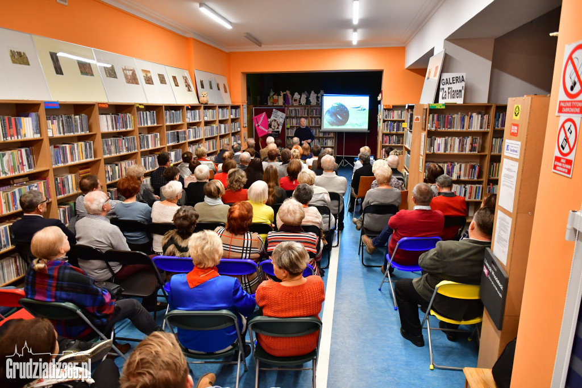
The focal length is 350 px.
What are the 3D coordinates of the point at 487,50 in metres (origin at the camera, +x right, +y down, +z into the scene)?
(3.39, -2.46, 6.10)

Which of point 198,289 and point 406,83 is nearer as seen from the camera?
point 198,289

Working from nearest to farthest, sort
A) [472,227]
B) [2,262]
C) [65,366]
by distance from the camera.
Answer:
[65,366] < [472,227] < [2,262]

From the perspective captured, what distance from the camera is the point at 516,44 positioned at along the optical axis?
241 inches

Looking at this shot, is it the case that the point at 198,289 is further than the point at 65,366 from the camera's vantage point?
Yes

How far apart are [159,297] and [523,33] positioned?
7.05m

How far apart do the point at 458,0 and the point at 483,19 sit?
0.74 m

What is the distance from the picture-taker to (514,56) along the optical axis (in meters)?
6.16

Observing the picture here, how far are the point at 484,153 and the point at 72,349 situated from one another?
6261 millimetres

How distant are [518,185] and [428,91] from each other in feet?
17.5

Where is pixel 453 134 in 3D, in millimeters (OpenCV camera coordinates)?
(2892, -1058, 6309)

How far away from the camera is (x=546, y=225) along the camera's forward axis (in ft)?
5.55

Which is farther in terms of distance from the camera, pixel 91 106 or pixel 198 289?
pixel 91 106

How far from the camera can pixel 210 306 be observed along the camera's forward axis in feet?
7.86

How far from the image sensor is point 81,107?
17.6 ft

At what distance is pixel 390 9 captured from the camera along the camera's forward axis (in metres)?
7.17

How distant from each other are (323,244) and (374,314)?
112 cm

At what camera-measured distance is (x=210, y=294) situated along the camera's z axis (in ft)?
7.81

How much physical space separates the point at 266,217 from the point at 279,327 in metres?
1.78

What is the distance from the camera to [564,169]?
5.12 ft

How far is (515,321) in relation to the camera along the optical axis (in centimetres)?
233

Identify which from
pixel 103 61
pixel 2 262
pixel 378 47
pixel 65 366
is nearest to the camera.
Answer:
pixel 65 366

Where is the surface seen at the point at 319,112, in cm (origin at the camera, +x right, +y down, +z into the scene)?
(110, -313, 1360)
